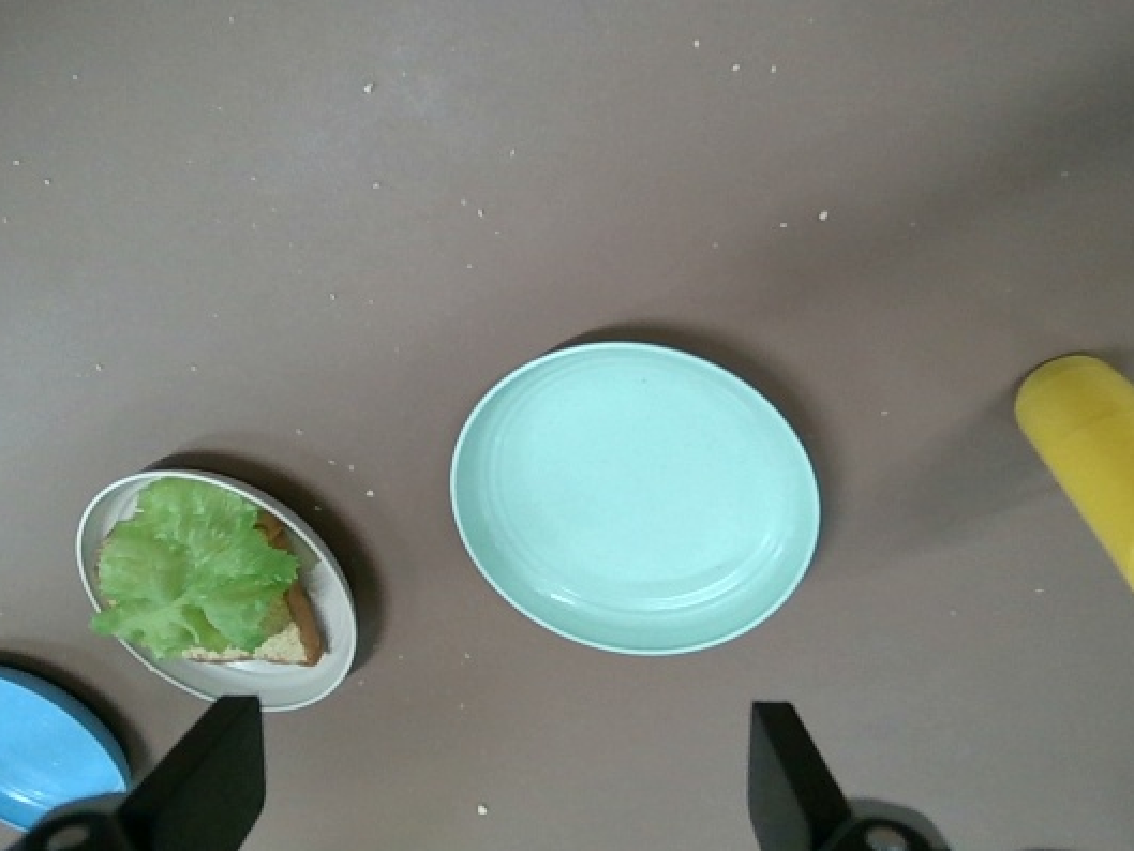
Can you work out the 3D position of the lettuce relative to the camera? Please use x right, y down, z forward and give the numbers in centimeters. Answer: [-24.8, 10.6, 53.9]
